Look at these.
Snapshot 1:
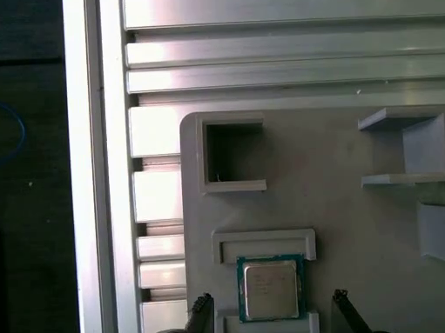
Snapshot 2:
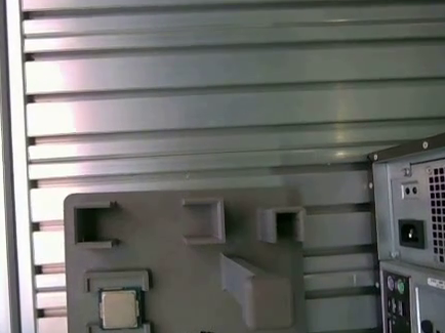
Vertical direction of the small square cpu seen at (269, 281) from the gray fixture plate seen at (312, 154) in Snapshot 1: down
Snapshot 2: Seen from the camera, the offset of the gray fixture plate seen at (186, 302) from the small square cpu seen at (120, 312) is 5.9 cm right, 0.5 cm up and 1.6 cm forward.
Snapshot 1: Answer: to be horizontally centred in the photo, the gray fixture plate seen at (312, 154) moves left.
